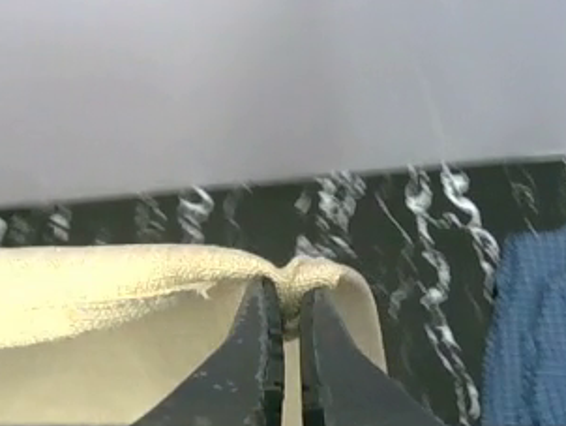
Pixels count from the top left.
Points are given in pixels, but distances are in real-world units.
Kindly provide the distance between the spot at pixel (120, 36) and the spot at pixel (282, 45). Roughly is fine. Spell it out.
Thirteen centimetres
Can you tell how far the spot at pixel (178, 36) is from the camera? Roughly is fine. Spell it out.
Fifty-seven centimetres
From this vantage point, how far off is the spot at pixel (102, 134)? Roughly is fine. Spell it out.
Sixty-six centimetres
What depth would a depth sensor at the camera report for the spot at pixel (456, 184)? Roughly is fine. Spell it out.
Seventy-two centimetres
